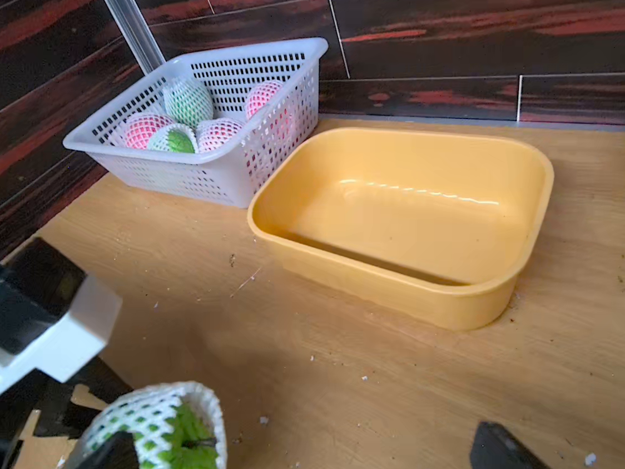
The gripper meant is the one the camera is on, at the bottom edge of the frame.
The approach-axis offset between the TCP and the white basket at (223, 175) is 336 mm.
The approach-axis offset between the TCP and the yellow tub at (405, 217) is 282 mm.
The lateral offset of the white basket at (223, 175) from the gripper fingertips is 87 mm left.
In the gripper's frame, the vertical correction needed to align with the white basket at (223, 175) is 44 mm down.
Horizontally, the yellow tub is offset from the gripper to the right.
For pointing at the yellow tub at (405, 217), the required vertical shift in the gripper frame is down.
